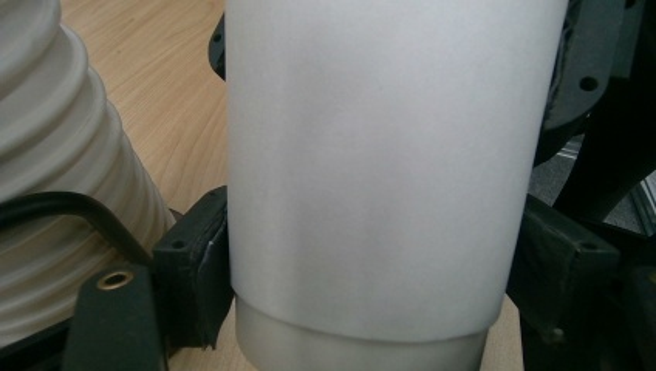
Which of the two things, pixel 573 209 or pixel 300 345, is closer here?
pixel 300 345

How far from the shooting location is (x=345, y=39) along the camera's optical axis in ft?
0.17

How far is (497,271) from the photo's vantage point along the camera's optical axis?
0.07 meters

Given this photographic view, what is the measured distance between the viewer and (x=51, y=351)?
6.2cm

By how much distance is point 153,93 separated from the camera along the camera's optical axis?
304 mm

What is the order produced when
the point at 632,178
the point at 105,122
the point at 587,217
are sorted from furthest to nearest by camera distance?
the point at 587,217 → the point at 632,178 → the point at 105,122

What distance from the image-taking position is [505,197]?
0.202ft

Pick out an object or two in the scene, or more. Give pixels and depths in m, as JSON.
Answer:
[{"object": "cup wall", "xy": [379, 155], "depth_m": 0.055}]

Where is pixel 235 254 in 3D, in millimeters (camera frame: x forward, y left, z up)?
(73, 20, -15)

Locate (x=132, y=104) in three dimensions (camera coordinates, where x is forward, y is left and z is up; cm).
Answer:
(29.4, 17.3, 7.2)

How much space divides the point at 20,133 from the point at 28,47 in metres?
0.02

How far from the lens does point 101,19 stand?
0.38m

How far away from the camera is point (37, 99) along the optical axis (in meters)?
0.08

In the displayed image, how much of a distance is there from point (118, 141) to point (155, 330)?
3.27 inches

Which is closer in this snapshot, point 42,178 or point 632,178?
point 42,178

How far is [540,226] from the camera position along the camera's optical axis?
0.236 ft

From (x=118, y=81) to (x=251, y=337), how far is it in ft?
1.07

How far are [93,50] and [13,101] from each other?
33.3 centimetres
